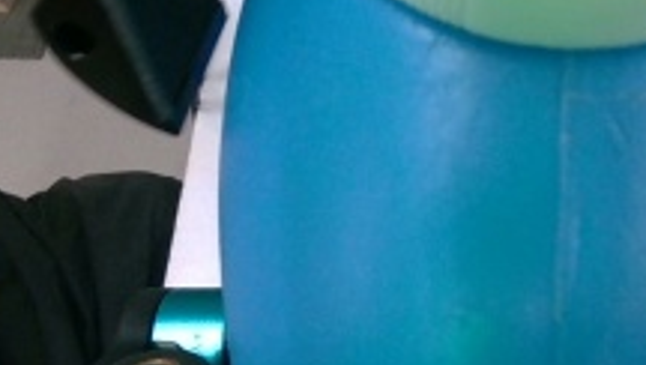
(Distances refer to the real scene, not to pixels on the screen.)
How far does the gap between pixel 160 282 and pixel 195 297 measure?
13.26 inches

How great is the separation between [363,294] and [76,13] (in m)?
0.036

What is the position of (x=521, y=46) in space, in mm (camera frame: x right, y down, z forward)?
(16, -11, 52)

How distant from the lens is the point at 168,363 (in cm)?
6.9

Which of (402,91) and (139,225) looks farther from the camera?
(139,225)

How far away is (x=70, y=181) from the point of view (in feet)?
1.526

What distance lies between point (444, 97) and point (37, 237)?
414mm

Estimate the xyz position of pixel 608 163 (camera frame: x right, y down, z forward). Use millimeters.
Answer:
(23, -2, 50)

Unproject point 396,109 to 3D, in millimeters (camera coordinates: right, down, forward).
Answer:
(6, -6, 54)

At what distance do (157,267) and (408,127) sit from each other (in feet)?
1.249

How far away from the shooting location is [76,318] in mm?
400

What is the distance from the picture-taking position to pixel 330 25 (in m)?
0.057

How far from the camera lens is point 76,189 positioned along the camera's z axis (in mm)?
451

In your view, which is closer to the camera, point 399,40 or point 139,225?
point 399,40

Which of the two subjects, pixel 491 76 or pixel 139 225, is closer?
pixel 491 76

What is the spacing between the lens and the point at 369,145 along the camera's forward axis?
0.055 metres

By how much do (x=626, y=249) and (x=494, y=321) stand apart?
0.012 metres

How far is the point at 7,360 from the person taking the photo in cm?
38.0

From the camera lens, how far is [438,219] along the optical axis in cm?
5.3

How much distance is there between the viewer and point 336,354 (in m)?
0.058

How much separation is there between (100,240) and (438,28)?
1.318 ft
